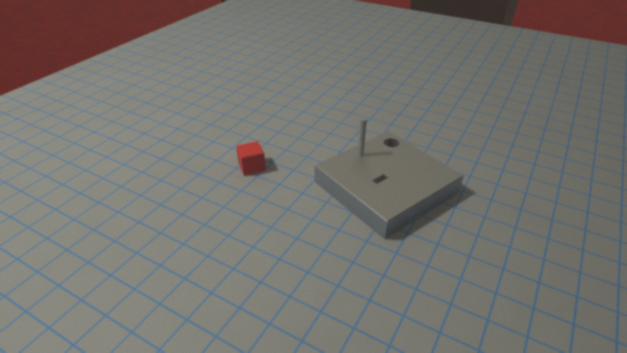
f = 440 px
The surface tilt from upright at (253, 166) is 0°.
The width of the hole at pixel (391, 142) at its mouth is 0.5 in.
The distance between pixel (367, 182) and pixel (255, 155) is 3.8 in.
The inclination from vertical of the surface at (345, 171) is 90°.
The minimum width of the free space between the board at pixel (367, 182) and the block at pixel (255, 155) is 1.7 in.
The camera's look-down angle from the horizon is 38°.
